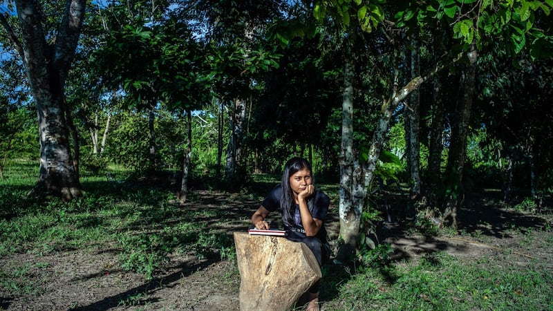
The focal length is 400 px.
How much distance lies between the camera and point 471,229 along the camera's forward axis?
8023 millimetres

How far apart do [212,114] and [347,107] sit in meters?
26.1

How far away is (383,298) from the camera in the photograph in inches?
167

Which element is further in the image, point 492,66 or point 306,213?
point 492,66

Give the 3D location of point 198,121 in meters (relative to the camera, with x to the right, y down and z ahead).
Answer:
(-6.20, -2.65, 31.97)

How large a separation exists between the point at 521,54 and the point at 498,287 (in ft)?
25.8

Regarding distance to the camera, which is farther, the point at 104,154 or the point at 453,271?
the point at 104,154

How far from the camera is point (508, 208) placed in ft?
35.8

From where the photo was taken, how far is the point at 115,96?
15.4 metres

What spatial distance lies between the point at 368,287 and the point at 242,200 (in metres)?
6.49

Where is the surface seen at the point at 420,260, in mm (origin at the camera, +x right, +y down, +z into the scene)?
(2020, 1468, 5676)

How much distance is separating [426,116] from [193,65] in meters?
10.6

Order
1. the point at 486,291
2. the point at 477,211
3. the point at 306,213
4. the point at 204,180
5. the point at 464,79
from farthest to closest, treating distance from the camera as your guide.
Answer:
1. the point at 204,180
2. the point at 477,211
3. the point at 464,79
4. the point at 486,291
5. the point at 306,213

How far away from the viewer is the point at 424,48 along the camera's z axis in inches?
539

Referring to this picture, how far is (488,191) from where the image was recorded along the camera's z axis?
15414mm

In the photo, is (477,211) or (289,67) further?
(289,67)

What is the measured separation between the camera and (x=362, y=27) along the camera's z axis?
346 centimetres

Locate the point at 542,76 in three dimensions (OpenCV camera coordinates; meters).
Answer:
(6.85, -2.04, 10.44)

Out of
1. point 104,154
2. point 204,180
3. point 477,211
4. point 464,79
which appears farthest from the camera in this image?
point 104,154

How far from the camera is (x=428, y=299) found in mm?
4281

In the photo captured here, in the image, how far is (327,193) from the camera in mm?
13523

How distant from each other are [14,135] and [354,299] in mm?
14020

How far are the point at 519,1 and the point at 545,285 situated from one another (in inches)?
139
